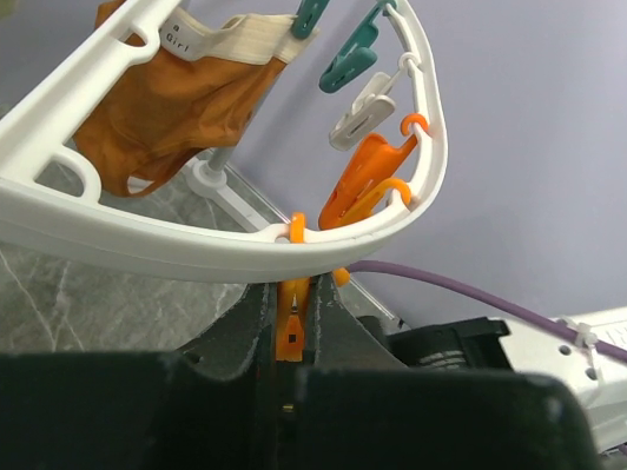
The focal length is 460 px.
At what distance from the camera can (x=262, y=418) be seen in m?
0.061

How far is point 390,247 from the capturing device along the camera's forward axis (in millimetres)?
799

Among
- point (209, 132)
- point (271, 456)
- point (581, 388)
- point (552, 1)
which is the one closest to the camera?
point (271, 456)

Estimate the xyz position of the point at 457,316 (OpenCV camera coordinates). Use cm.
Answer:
(25.0, 14.0, 79.7)

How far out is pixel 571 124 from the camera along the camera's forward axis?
0.604 metres

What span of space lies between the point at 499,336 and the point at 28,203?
10.64 inches

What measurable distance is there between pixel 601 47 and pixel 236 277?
0.627 meters

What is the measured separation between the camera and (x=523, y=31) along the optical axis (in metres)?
0.581

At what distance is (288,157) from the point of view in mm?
804

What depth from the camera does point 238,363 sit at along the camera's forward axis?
72mm

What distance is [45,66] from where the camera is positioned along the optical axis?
63.2cm

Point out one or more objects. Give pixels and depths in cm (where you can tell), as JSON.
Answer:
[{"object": "orange peg", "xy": [290, 332]}, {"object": "brown-orange garment", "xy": [169, 111], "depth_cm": 36.6}]

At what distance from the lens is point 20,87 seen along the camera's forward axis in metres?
0.616

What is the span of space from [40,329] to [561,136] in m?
0.667

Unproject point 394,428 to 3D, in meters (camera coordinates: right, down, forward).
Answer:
(0.005, 0.013, 0.031)

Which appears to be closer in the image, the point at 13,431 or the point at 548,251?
the point at 13,431

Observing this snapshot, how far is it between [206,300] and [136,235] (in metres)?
0.508

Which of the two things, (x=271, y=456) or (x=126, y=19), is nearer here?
(x=271, y=456)
